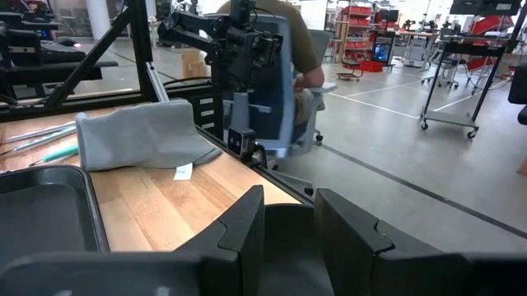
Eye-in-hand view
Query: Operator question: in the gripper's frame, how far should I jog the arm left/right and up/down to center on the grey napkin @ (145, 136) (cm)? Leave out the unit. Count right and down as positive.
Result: -20.3, 6.7
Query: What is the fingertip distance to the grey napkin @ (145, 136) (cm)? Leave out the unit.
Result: 37.4
